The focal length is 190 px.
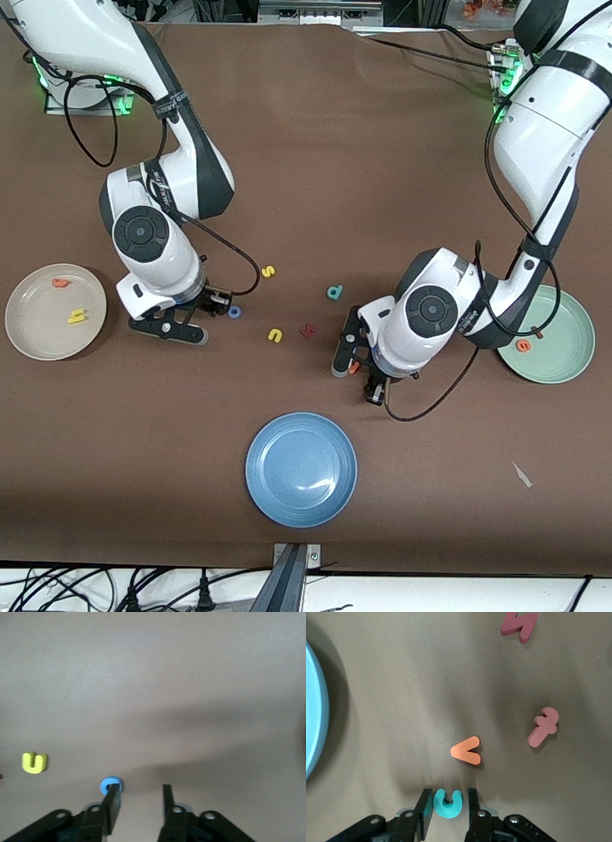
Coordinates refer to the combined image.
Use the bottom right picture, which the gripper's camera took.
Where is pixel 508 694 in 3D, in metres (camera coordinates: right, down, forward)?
(0.040, -0.029, 0.153)

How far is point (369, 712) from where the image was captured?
6.54 inches

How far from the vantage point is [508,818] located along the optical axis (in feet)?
0.359

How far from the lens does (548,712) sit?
0.144 m

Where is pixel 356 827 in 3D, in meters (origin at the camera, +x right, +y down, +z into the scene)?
(-0.058, 0.055, 0.102)

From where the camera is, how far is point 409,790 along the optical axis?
6.36 inches

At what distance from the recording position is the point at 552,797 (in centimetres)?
14.9

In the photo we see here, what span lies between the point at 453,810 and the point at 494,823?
1.79 inches

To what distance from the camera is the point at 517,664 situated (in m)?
0.153

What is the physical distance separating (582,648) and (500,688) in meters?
0.072

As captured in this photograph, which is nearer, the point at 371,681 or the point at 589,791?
the point at 589,791

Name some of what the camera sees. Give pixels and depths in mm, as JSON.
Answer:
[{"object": "small teal letter", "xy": [448, 802], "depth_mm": 158}]

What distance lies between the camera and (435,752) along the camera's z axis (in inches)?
6.28

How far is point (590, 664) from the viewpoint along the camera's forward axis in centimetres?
14.7

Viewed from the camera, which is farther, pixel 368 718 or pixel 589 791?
pixel 368 718

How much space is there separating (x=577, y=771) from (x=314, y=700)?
0.230 metres

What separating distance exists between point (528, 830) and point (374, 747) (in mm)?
137
